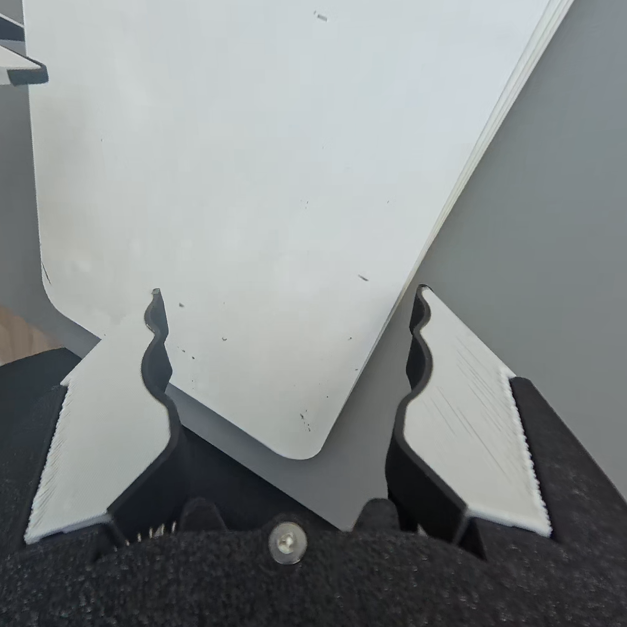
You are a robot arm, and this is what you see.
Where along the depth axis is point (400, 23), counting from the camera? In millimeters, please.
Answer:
118
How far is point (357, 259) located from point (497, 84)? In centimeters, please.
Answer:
7.2
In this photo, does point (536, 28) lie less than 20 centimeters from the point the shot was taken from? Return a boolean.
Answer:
true
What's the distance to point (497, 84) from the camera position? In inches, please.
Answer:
4.5
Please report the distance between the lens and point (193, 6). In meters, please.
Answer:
0.140
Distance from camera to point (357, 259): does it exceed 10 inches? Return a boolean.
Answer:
false
